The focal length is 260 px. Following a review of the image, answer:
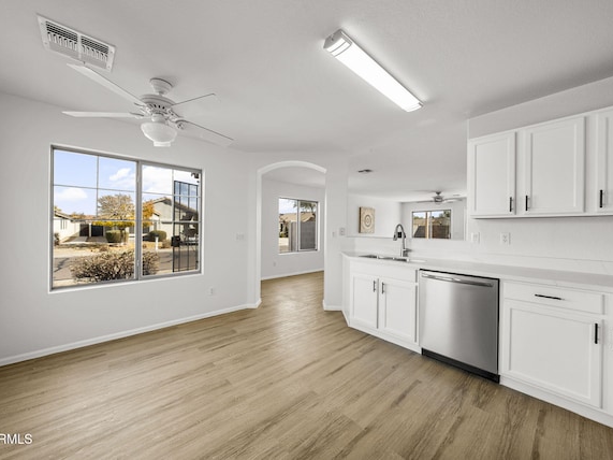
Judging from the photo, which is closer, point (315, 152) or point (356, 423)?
point (356, 423)

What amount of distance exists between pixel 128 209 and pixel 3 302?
1447mm

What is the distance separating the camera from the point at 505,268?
256cm

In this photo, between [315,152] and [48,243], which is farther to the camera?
[315,152]

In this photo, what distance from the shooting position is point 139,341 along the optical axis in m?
2.99

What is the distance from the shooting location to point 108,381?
2205 mm

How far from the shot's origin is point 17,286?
2.47 metres

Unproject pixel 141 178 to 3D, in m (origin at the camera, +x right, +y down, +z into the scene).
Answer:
(-2.20, -0.68, 3.33)

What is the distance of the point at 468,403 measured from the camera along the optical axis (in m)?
2.04

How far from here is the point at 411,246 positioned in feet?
11.3

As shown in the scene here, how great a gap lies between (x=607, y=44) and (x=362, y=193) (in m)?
7.59

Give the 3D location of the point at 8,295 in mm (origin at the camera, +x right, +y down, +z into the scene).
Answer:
(-2932, 634, 2421)

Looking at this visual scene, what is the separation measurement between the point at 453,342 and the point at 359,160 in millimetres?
3456

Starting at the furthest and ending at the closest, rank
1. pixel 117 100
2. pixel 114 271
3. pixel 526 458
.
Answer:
pixel 114 271 → pixel 117 100 → pixel 526 458

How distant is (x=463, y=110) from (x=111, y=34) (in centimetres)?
313

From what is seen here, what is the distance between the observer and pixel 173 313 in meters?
3.51

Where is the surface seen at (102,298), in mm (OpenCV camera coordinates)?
(-2407, 799, 2944)

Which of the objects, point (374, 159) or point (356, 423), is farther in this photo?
point (374, 159)

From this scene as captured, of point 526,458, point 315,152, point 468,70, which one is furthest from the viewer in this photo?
point 315,152

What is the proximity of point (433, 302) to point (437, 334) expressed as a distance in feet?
1.04

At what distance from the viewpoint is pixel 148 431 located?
1.67 metres

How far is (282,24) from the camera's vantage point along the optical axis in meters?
1.58

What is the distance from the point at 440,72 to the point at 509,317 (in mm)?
2088
